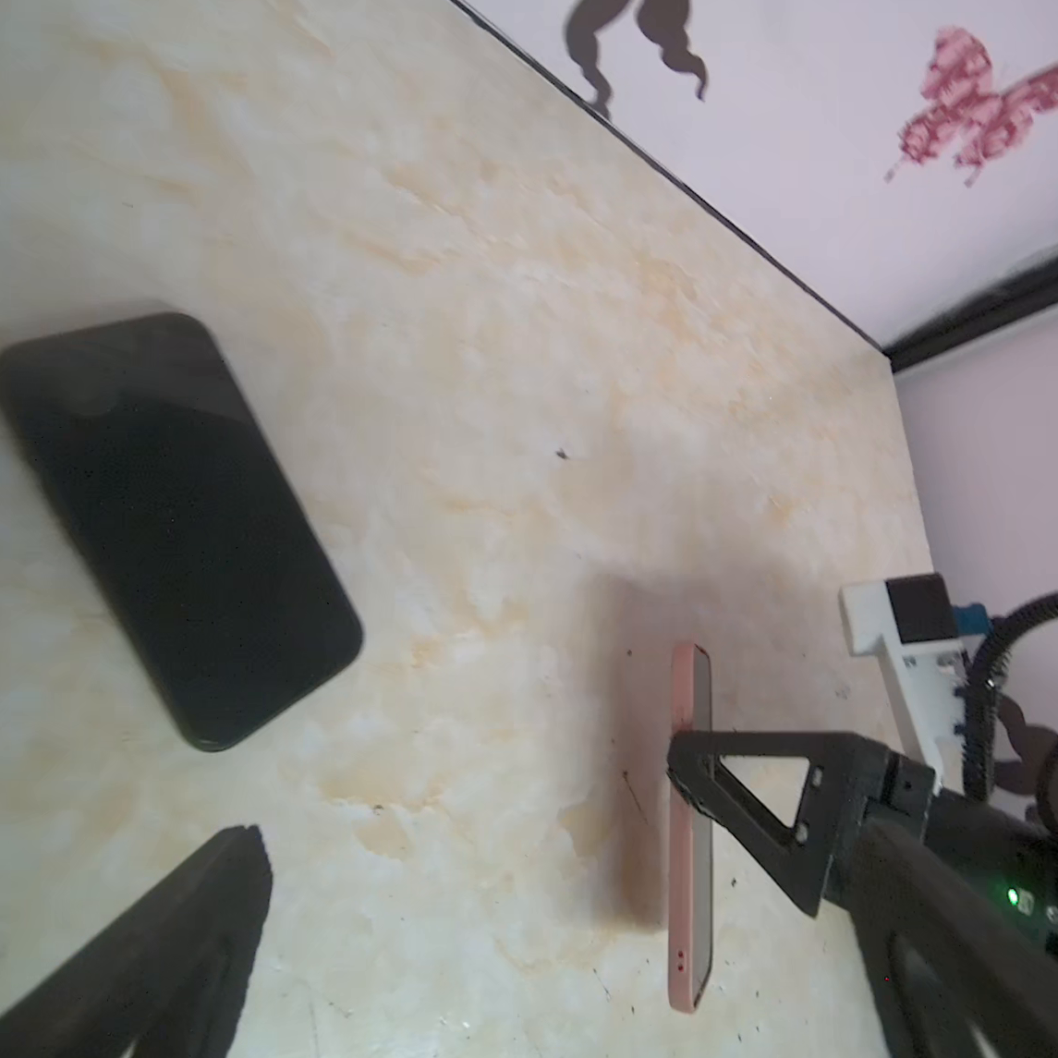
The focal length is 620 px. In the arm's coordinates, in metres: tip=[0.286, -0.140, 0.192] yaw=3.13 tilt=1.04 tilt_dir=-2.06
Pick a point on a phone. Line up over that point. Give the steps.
Phone: at (121, 404)
Going straight down, the gripper lands at: (236, 831)
Offset right in the picture ≈ -0.068 m
Offset up in the picture ≈ 0.136 m
Picture right, in the arm's axes = (cos(yaw), sin(yaw)) = (cos(3.13), sin(3.13)) = (-1.000, 0.012)
Picture up, in the arm's axes = (-sin(yaw), cos(yaw)) = (-0.012, -1.000)
Move = offset right × picture right + offset up × picture up = -0.068 × (-1.000, 0.012) + 0.136 × (-0.012, -1.000) = (0.066, -0.137) m
Target = tip + move = (0.286, -0.140) + (0.066, -0.137) = (0.352, -0.277) m
Length of the move = √(0.066² + (-0.137)²) = 0.152 m
Lined up before moving (within 0.02 m)? 0.152 ≥ 0.02, so no
